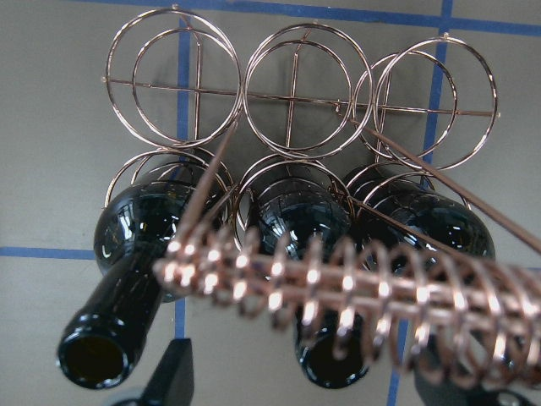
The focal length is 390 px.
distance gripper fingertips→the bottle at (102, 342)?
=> ~0.076 m
